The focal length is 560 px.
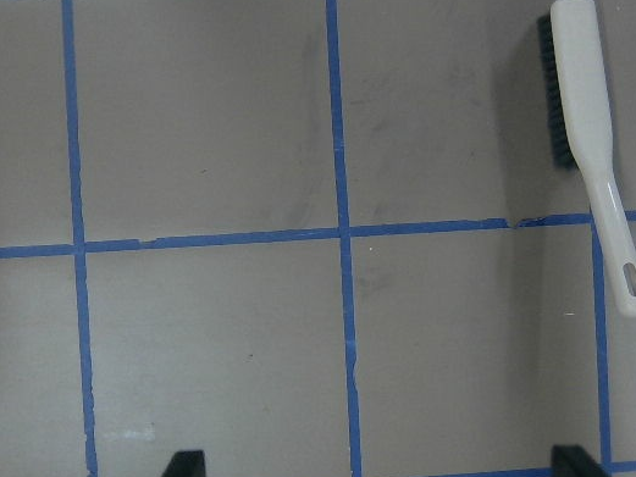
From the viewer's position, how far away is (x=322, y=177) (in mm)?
527

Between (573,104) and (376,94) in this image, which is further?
(376,94)

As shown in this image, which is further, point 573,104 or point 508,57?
point 508,57

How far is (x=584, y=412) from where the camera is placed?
0.524 meters

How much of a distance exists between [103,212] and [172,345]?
0.454 feet

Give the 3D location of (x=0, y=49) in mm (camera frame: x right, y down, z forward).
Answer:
(-289, -173, 527)

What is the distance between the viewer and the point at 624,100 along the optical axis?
20.78 inches

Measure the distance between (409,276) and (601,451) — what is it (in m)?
0.250

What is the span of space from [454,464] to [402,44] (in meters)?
0.398

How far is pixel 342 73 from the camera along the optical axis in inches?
20.80

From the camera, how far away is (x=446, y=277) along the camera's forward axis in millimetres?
526

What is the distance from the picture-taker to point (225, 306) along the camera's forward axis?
52.6 cm

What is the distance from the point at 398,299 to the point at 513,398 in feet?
0.473

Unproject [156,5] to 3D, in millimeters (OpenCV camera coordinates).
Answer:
(-148, -214, 529)

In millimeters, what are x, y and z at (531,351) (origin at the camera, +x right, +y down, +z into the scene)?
(202, 108, 525)

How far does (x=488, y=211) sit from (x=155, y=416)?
0.365 m

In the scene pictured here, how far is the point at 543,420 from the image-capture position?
0.524 metres

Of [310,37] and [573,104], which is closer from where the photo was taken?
[573,104]

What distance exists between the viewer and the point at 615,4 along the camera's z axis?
1.736 ft

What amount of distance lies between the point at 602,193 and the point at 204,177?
13.73 inches

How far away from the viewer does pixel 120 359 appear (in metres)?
0.526
